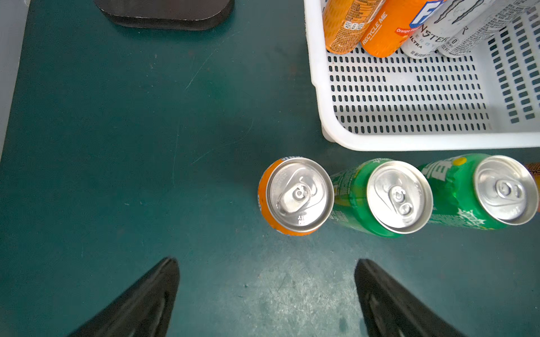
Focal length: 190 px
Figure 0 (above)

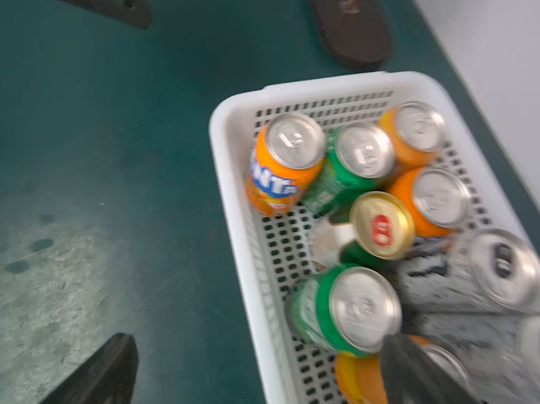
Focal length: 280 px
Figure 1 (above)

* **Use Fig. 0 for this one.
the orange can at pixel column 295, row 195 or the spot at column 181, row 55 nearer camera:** orange can at pixel column 295, row 195
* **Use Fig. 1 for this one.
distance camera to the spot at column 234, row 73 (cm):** 41.8
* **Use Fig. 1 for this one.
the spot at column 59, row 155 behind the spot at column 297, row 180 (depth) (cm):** 7.3
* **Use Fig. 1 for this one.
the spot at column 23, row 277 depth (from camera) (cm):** 28.0
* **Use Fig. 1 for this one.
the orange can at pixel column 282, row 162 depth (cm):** 24.3
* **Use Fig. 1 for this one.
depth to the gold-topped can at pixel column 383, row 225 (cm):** 24.4
